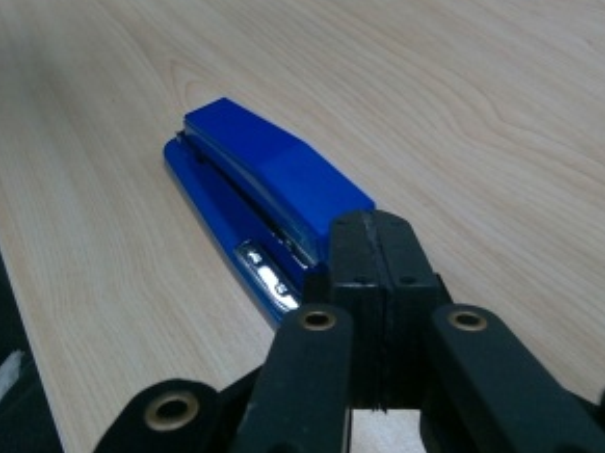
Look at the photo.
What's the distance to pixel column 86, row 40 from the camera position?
Roughly 13.0 in
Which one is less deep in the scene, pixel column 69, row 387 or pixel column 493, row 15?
Pixel column 69, row 387
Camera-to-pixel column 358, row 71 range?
Roughly 11.2 in
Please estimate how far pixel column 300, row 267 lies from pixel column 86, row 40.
Roughly 10.6 in
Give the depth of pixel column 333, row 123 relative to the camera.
Roughly 10.0 in
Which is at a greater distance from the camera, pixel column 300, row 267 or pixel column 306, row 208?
Pixel column 300, row 267
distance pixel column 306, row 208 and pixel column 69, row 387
Roughly 4.5 in
